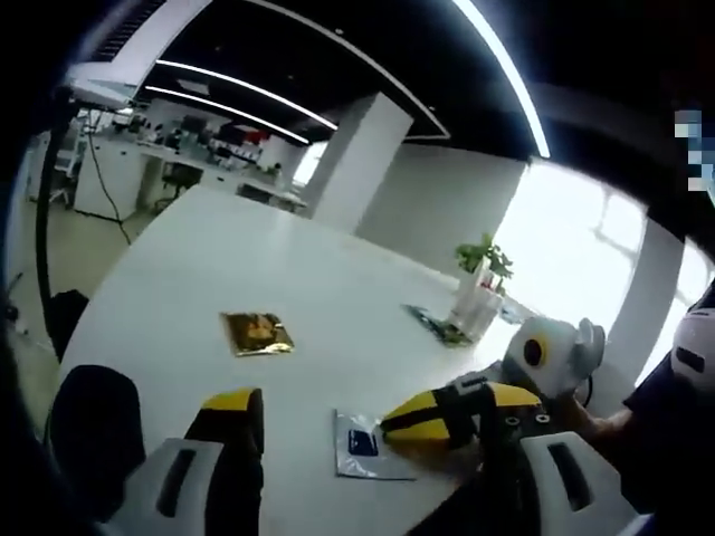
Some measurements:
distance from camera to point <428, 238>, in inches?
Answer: Its depth is about 124.2 inches.
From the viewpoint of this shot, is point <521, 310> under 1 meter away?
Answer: no
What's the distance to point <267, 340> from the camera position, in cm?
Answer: It's roughly 20.3 centimeters from the lens.
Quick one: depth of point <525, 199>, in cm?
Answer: 226.0 centimeters.
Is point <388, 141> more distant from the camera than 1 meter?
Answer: yes
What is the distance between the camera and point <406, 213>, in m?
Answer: Close to 3.501 meters.
